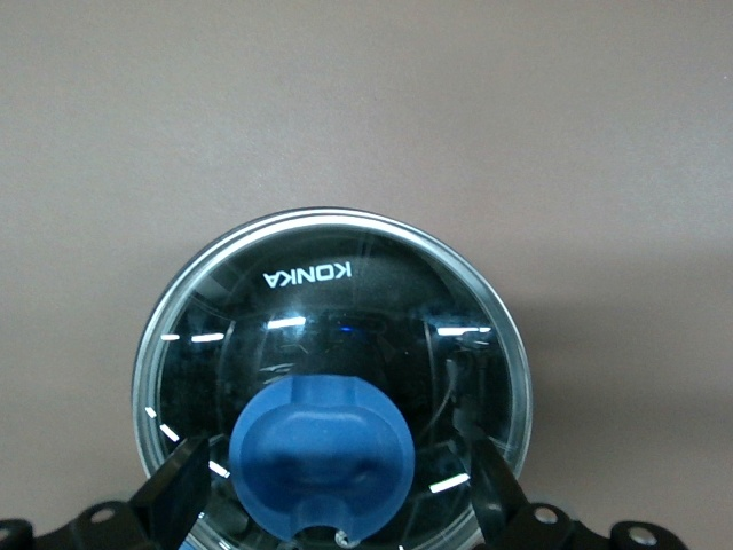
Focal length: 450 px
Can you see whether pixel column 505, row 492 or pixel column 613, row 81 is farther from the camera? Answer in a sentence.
That would be pixel column 613, row 81.

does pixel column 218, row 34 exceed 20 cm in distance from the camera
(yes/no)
Yes.

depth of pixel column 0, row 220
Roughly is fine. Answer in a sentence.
I'd say 27 cm.

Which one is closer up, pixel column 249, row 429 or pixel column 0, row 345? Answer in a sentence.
Pixel column 249, row 429 is nearer the lens.

